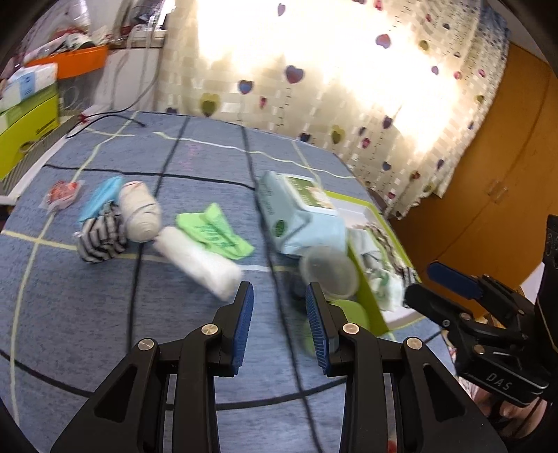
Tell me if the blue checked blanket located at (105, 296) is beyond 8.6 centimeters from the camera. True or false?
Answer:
true
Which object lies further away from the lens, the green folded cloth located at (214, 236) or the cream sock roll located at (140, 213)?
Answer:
the green folded cloth
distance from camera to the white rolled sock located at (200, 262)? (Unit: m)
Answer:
roughly 0.213 meters
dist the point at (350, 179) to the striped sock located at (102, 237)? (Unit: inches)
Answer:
roughly 23.4 inches
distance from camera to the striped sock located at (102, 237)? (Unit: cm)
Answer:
roughly 16.1 centimeters
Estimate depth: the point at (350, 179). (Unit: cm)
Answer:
roughly 58.3 centimeters
